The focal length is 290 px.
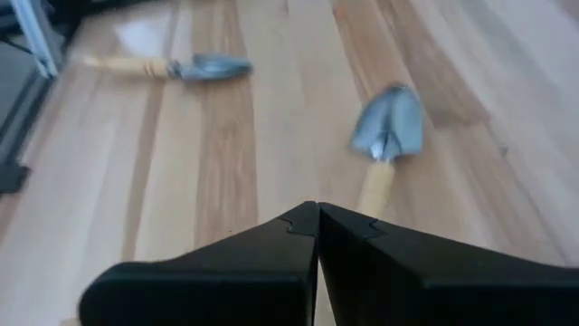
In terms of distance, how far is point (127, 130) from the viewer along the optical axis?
10.55 inches

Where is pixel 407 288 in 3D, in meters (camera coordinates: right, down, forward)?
(0.017, 0.018, 0.042)

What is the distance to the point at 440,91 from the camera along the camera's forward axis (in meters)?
0.221

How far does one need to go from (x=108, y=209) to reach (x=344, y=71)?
0.221 meters

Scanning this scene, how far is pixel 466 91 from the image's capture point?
0.711 ft

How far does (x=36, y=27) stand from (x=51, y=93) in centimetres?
8.1

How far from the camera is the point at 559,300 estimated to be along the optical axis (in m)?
0.036

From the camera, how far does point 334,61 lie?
0.260 meters

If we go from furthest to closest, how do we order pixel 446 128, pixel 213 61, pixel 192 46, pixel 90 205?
1. pixel 192 46
2. pixel 213 61
3. pixel 90 205
4. pixel 446 128

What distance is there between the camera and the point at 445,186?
184mm

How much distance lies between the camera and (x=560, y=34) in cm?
22.6

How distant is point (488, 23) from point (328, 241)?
0.266m

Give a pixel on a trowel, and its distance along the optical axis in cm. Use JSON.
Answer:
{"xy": [387, 136], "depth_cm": 20.0}

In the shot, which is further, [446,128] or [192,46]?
[192,46]

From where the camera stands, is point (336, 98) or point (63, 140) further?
point (63, 140)

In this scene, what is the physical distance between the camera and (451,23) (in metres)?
0.255

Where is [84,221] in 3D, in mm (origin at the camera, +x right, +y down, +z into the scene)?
(-159, 44, 226)

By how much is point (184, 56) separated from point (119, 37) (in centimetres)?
11.3
